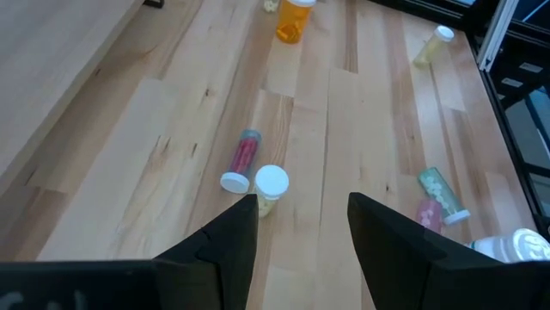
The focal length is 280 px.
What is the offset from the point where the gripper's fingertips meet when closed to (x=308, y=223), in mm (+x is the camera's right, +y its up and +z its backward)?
(20, -45, -162)

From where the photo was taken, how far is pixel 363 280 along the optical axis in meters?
0.255

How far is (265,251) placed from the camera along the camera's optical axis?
0.249 meters

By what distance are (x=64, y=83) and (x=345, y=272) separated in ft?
0.976

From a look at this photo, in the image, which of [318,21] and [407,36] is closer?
[318,21]

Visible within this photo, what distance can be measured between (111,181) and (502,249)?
1.093 ft

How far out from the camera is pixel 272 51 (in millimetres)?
386

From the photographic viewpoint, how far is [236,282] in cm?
7.3

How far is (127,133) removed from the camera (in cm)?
27.5

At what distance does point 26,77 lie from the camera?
8.99 inches

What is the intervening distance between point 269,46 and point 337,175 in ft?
0.677

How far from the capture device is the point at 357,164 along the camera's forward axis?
0.320 meters

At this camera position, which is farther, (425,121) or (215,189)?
(425,121)

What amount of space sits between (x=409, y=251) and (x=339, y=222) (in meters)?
0.221

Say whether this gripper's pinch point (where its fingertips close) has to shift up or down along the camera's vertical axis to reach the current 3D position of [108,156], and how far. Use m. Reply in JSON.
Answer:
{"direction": "up", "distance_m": 0.020}

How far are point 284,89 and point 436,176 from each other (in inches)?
8.10

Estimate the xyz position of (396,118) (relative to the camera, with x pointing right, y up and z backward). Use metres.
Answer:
(0.160, 0.053, -0.375)

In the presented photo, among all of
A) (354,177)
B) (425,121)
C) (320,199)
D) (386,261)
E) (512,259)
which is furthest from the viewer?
(425,121)

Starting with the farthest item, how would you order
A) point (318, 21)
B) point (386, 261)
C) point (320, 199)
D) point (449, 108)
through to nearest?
1. point (318, 21)
2. point (449, 108)
3. point (320, 199)
4. point (386, 261)

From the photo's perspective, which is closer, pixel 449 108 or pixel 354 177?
pixel 354 177

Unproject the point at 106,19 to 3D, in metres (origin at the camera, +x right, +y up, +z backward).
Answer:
(-0.175, 0.142, -0.282)

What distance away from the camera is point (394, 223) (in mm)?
77

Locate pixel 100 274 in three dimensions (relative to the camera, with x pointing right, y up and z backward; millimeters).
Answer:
(-23, -15, -35)

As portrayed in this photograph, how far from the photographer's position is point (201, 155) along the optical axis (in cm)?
28.1

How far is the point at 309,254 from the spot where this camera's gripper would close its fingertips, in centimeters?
16.4

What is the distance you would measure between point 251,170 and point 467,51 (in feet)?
1.604

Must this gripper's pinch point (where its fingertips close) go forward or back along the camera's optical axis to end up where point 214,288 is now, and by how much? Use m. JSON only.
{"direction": "back", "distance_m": 0.052}
